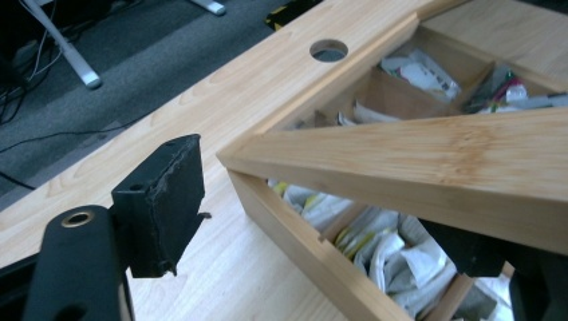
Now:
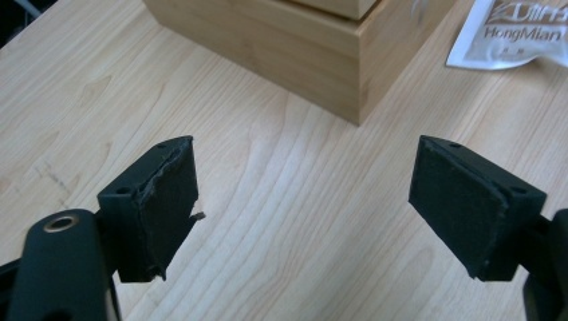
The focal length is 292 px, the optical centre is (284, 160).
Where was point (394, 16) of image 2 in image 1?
out of view
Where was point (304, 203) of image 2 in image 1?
out of view
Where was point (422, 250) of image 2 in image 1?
out of view
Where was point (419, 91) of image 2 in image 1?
out of view
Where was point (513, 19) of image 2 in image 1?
out of view
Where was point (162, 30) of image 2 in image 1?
[250, 224]
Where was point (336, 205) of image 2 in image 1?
out of view
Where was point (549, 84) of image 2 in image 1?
out of view
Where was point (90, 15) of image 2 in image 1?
hidden
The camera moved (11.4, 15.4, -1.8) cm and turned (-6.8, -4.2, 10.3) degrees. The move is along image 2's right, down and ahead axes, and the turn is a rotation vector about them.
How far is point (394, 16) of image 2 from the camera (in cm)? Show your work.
In image 1: out of view, so can't triangulate
Depth by eye ≈ 14.0 cm
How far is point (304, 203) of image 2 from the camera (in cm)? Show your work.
In image 1: out of view, so can't triangulate
Depth by eye ≈ 17.3 cm
